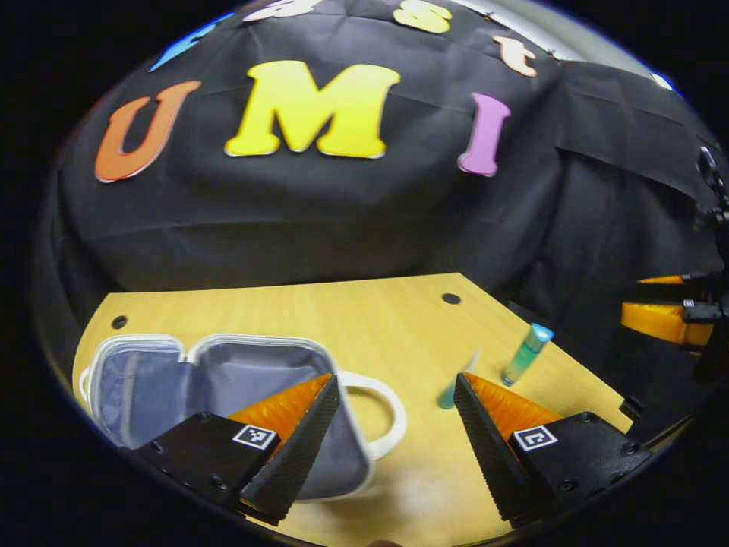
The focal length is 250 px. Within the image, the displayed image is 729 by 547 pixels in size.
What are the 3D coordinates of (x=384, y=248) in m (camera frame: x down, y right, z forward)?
(-0.073, 0.050, 0.611)

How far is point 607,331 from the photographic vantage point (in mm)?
622

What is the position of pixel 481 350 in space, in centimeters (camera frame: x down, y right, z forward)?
(17.5, 22.7, 41.6)

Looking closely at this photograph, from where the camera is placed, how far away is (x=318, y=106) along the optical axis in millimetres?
391

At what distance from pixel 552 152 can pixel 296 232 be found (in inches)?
34.03

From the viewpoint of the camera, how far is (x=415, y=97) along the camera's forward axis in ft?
1.390

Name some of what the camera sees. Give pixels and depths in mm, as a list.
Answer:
- light wooden counter (345, 311): 517 mm

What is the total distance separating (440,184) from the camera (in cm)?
56.5

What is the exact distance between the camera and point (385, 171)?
50.7 centimetres

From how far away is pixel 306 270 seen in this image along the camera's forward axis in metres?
0.583

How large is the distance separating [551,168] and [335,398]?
920mm

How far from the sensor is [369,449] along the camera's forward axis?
0.622ft

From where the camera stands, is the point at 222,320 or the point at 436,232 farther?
the point at 436,232

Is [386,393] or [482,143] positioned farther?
[482,143]

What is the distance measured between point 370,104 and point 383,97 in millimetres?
38

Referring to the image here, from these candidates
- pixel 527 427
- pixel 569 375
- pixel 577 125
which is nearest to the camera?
pixel 527 427

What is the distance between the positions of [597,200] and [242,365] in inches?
48.54

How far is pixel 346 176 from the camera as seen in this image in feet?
1.607
